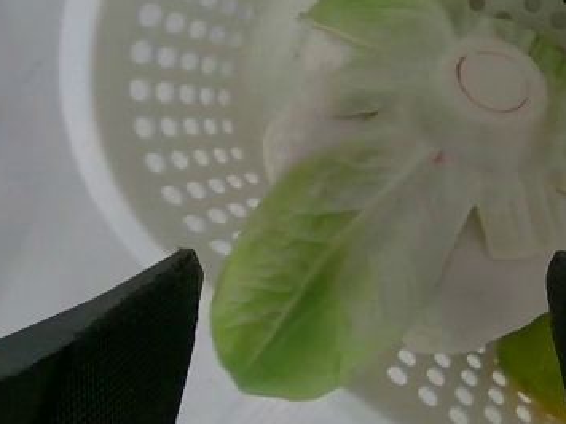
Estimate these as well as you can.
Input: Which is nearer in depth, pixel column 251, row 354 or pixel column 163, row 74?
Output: pixel column 251, row 354
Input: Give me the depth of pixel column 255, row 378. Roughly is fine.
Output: approx. 175 millimeters
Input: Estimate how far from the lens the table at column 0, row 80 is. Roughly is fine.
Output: approx. 314 millimeters
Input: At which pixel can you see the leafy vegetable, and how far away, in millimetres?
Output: column 445, row 176, 159 millimeters
